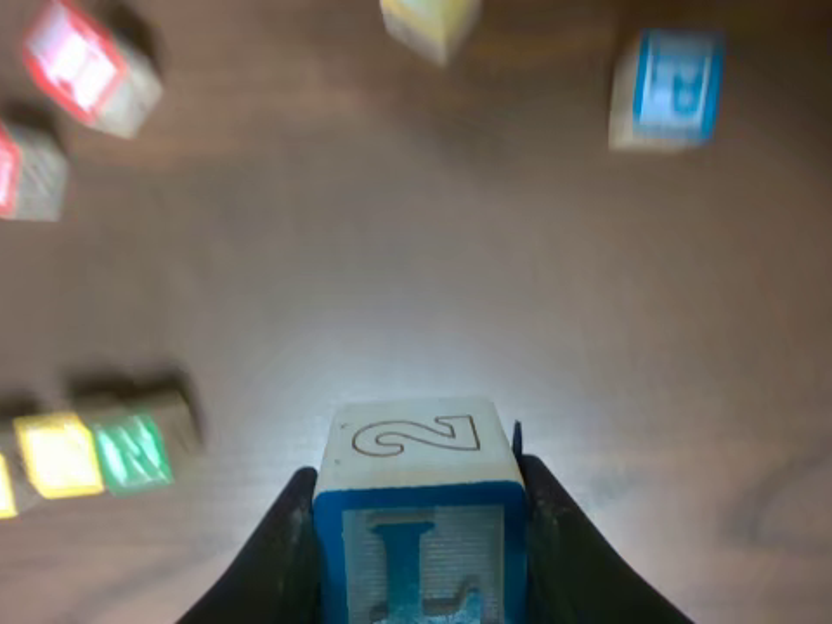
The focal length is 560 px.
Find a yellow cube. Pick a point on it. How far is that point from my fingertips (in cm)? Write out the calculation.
Where the fingertips would meet: pixel (404, 516), depth ≈ 9.5 cm
Yellow cube: pixel (54, 435), depth ≈ 23.4 cm
Ahead = object depth − fingertip depth = 23.4 − 9.5 = 13.9 cm
Right of the fingertips ≈ -14.7 cm
Down from the fingertips ≈ 1.8 cm
Distance = √(ahead² + right² + down²) = √(13.9² + (-14.7)² + 1.8²) = 20.3 cm
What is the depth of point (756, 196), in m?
0.233
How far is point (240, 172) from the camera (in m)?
0.245
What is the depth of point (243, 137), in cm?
24.3
